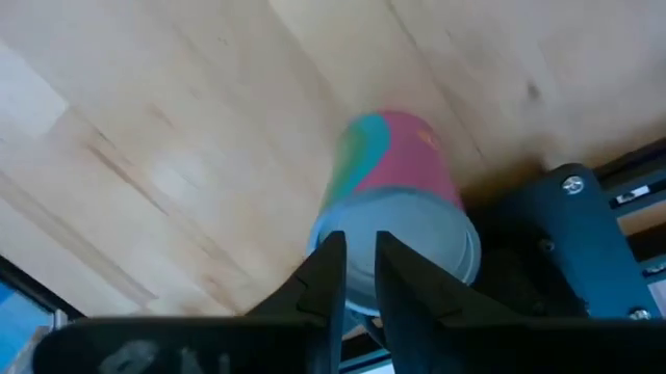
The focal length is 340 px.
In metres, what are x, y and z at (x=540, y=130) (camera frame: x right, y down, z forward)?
(0.108, -0.029, 0.173)

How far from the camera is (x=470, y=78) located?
6.56 inches

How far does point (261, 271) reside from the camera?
0.26 meters

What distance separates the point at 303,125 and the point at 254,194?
0.200ft

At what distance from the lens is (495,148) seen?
0.596 feet

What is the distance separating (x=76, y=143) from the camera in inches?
8.80

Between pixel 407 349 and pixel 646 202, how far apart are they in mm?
167

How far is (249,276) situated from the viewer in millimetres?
262

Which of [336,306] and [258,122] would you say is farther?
[258,122]

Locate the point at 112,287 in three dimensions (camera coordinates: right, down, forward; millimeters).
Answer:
(-195, 91, 297)

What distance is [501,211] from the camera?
0.18m

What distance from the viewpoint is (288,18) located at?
0.17 meters

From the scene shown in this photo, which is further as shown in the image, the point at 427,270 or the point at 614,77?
the point at 614,77

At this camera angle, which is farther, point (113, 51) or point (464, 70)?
point (113, 51)

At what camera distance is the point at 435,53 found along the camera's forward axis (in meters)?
0.16

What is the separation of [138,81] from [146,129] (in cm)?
3.0

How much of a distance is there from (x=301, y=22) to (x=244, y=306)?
0.23 meters

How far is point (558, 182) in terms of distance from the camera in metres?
0.16

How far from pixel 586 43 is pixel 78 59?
10.48 inches

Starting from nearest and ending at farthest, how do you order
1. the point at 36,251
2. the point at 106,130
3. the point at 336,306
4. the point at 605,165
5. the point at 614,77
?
the point at 336,306 < the point at 614,77 < the point at 605,165 < the point at 106,130 < the point at 36,251

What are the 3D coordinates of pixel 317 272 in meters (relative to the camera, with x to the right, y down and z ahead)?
(-0.003, 0.018, 0.070)

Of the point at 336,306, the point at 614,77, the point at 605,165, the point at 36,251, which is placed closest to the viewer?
the point at 336,306

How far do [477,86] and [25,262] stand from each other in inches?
15.36
